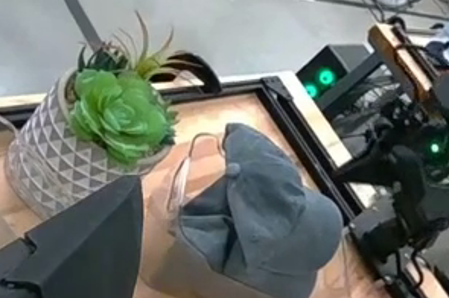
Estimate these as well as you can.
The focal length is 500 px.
What's the minimum gripper opening that fits around the plant seen at (122, 117)?
(A) 10.4 cm
(B) 21.5 cm
(C) 5.0 cm
(A)

How much is the distance from the plant seen at (122, 117) to the hat seen at (261, 225)?
(A) 8.7 cm
(B) 19.2 cm
(B)

Please tell me whether the hat seen at (261, 225) or the plant seen at (122, 117) is farther from the camera.
(A) the plant
(B) the hat
(B)

